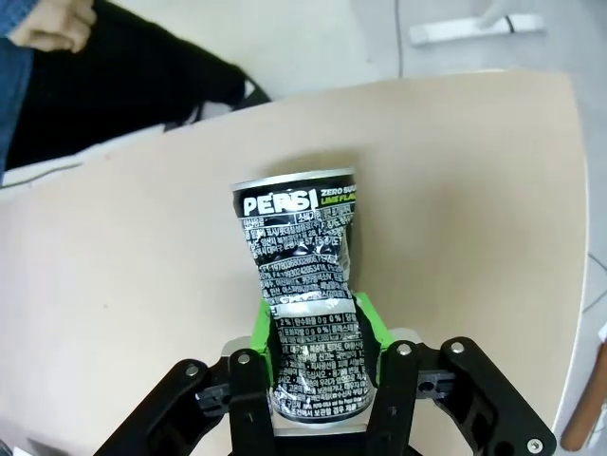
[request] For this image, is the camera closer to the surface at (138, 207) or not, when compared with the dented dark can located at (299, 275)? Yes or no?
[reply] no
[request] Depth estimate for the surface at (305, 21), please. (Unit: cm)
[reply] Depth: 90.5 centimeters.
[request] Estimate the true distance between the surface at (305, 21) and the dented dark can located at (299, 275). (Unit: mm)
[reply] Best guess: 1017 millimeters.
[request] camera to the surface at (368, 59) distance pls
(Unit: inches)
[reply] Roughly 35.5 inches from the viewpoint.
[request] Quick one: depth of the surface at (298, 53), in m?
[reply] Roughly 0.934 meters.
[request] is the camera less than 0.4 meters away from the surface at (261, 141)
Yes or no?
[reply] yes
